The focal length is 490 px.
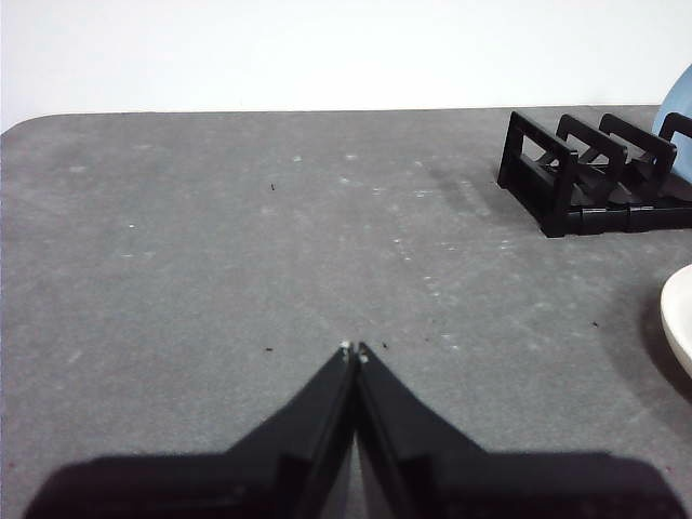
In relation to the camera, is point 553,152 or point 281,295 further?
point 553,152

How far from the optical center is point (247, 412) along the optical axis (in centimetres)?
26.6

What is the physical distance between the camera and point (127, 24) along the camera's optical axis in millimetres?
667

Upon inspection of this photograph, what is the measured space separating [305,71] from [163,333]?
1.751 ft

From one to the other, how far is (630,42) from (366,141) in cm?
47.8

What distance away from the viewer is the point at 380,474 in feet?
0.292

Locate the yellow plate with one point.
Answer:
(678,323)

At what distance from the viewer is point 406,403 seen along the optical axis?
95 millimetres

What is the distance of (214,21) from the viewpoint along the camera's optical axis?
68.0 cm

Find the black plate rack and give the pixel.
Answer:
[580,180]

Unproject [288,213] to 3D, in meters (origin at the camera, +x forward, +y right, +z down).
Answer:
(0.466, -0.063, -0.044)

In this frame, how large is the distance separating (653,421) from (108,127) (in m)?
0.685

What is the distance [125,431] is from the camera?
9.99 inches

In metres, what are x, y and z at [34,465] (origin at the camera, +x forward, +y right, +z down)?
(0.236, -0.154, 0.099)

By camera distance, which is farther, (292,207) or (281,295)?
(292,207)

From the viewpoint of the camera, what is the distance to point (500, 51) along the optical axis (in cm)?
75.9

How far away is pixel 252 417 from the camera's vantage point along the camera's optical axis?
26.2cm

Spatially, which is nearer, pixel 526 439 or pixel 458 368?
pixel 526 439

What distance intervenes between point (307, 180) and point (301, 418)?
461 mm
